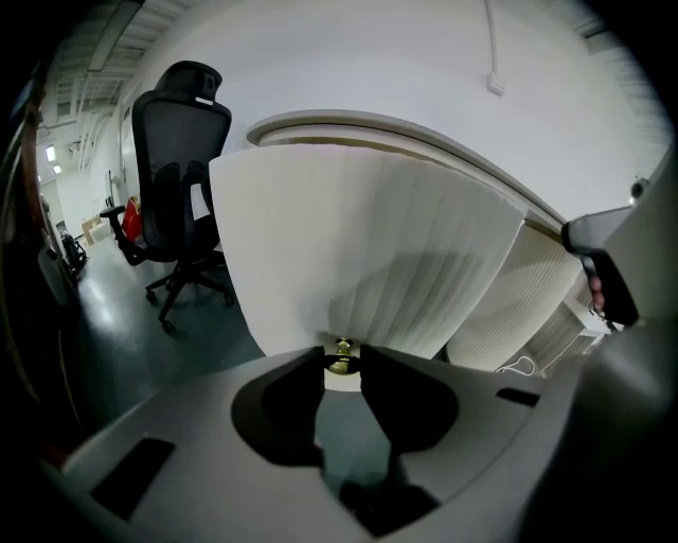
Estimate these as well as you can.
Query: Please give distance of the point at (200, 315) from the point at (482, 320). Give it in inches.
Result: 53.4 inches.
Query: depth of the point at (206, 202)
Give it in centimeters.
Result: 56.2 centimeters.
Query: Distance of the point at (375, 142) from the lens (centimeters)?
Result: 13.8 centimeters.
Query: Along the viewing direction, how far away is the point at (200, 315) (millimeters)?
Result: 668 millimeters.
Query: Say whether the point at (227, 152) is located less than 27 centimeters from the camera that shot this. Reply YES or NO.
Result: NO.
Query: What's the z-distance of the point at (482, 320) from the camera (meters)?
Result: 0.536 meters.
